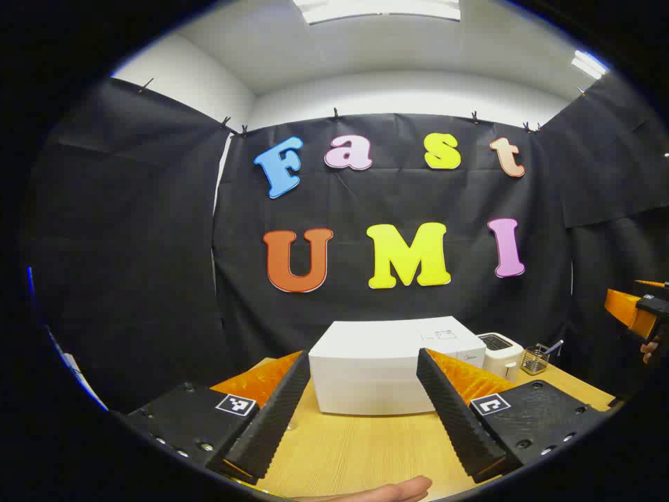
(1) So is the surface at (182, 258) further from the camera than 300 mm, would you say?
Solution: yes
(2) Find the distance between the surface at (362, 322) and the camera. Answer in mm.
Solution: about 661 mm
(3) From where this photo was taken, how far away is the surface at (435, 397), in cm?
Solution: about 9.0 cm
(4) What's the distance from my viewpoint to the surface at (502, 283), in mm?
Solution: about 720 mm
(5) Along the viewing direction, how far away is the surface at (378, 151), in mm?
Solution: about 936 mm
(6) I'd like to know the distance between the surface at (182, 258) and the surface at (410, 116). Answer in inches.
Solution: about 52.2 in
